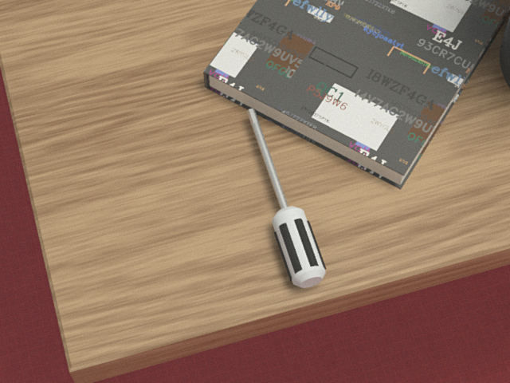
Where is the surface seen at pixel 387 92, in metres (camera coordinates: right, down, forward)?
(0.077, -0.058, 0.651)

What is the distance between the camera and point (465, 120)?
0.66 m

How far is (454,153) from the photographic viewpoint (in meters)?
0.65

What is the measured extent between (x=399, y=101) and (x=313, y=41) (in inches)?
2.54

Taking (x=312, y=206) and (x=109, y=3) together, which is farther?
(x=109, y=3)

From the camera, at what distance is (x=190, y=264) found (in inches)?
24.51

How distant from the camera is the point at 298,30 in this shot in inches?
26.43

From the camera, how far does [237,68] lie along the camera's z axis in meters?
0.66

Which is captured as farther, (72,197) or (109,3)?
(109,3)

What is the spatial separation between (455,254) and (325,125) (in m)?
0.10

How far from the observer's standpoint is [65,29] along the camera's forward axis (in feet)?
2.28

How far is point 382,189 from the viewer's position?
64.2 centimetres

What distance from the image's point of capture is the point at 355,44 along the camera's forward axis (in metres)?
0.67

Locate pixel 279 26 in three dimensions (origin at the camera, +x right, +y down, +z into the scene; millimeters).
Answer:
(15, -99, 673)

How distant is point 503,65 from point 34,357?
80.6cm

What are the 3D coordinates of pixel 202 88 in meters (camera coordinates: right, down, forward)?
(-0.032, -0.062, 0.675)

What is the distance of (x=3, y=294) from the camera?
1350 mm

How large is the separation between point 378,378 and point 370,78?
2.312 feet

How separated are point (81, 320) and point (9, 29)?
0.659 ft

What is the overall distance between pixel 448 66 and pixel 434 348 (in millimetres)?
709
